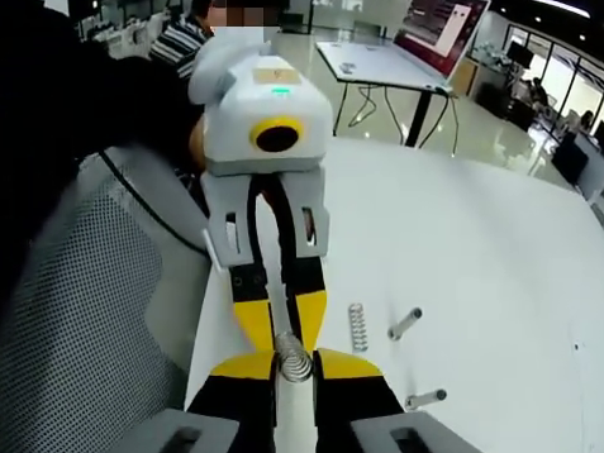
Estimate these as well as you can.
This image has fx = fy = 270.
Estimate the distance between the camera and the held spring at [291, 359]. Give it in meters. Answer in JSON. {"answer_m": 0.114}
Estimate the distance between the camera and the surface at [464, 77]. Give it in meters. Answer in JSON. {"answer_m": 3.677}
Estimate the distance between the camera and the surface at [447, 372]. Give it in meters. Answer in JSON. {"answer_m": 0.234}
